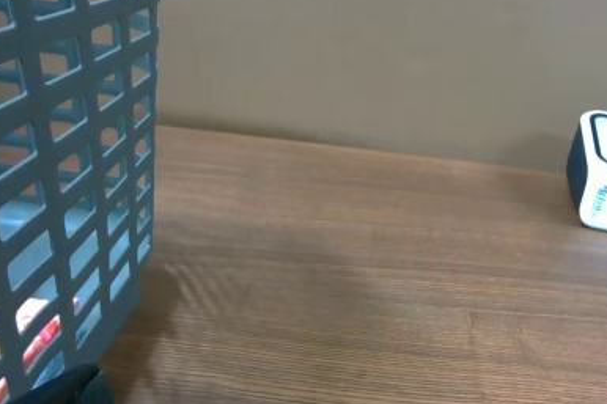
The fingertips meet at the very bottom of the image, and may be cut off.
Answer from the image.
Operator: how far is the blue basket at (14, 124) away from the gripper tips
Measure in mm.
Robot: 141 mm
